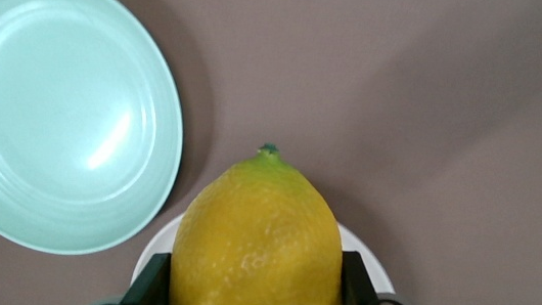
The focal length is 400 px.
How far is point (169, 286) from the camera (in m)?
0.15
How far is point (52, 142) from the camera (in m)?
0.28
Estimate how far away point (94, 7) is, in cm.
25.1
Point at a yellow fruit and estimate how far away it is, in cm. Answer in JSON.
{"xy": [256, 296], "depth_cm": 11.1}
